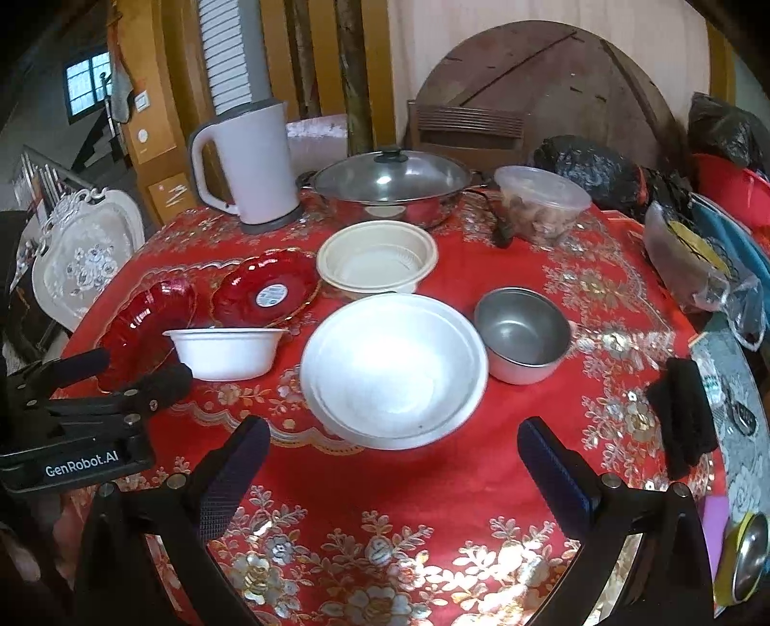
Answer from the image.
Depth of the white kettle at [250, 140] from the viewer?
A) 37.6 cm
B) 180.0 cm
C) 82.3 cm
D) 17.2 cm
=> A)
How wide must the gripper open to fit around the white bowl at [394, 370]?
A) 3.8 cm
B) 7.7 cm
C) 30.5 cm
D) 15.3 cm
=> D)
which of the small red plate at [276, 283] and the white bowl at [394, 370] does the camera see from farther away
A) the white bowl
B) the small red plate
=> B)
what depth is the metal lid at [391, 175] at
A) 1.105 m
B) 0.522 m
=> B)
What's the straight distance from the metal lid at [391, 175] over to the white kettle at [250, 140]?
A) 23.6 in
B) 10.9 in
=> B)
